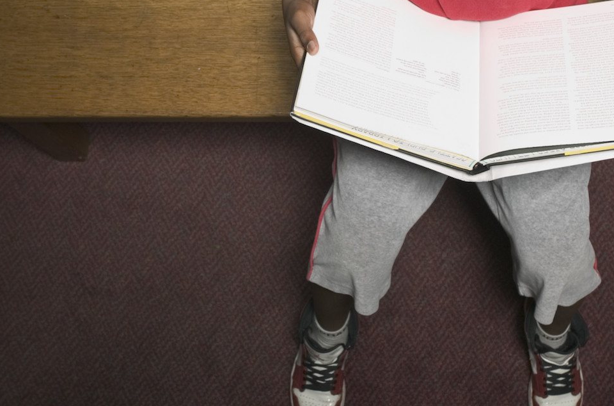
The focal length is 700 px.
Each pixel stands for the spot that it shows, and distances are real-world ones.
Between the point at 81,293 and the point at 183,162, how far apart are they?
0.39 metres

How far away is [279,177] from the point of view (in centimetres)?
172

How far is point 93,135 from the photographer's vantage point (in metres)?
1.77

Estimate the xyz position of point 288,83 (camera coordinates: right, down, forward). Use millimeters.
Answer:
(-37, -232, 1343)

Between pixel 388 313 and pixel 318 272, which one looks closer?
pixel 318 272

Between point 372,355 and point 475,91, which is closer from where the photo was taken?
point 475,91

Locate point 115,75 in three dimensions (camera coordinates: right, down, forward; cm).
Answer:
(-38, -25, 136)

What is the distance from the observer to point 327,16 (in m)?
1.02

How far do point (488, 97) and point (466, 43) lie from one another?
104 mm

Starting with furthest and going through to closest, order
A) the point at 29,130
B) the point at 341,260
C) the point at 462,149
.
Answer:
the point at 29,130
the point at 341,260
the point at 462,149

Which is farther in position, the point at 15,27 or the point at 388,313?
the point at 388,313

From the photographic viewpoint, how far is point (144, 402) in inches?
64.0

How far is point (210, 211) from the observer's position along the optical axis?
67.7 inches

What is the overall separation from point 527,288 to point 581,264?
12 cm

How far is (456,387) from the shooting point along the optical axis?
160 centimetres

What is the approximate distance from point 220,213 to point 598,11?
0.98 metres

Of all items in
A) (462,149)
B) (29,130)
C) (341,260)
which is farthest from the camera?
(29,130)

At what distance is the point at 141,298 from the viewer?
1.68 meters

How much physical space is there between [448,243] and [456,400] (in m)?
0.35

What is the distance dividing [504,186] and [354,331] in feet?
1.71

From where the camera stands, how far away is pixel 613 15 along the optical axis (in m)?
1.05

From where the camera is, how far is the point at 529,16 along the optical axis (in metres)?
1.08

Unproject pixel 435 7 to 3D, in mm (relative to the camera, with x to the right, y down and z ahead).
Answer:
(202, -307, 1082)
